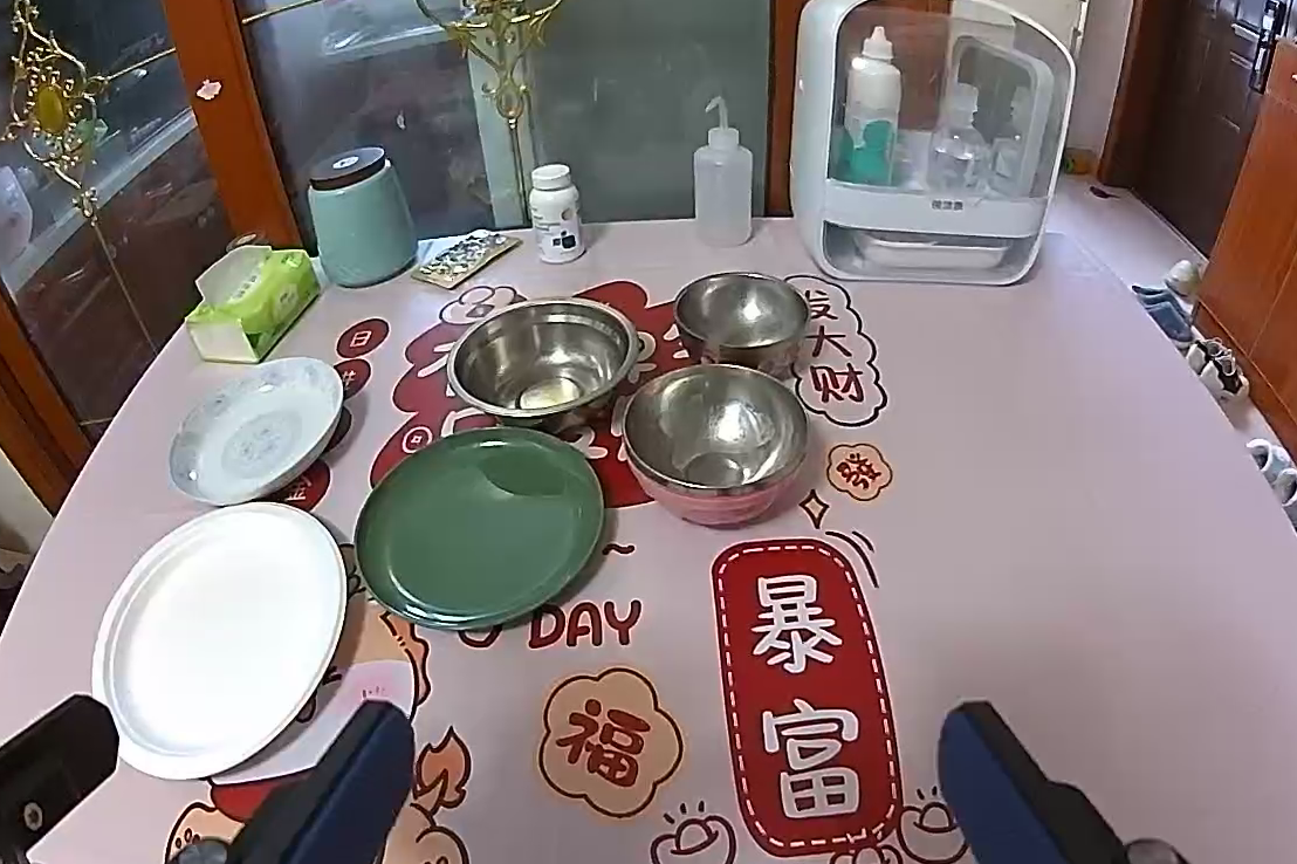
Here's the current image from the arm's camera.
narrower than 80 millimetres, the pink-sided steel bowl near (715, 439)? Return a boolean.
=> False
How far from the camera would you say the green tissue box near (253, 292) is? Tell me briefly.
=> I'd say 628 millimetres.
Q: distance between the white plate near (253, 434) and the pink-sided steel bowl near (715, 439)? Tell me briefly.
=> About 415 millimetres apart.
Depth reading at the pink-sided steel bowl near (715, 439)? Tell me briefly.
=> Its depth is about 489 millimetres.
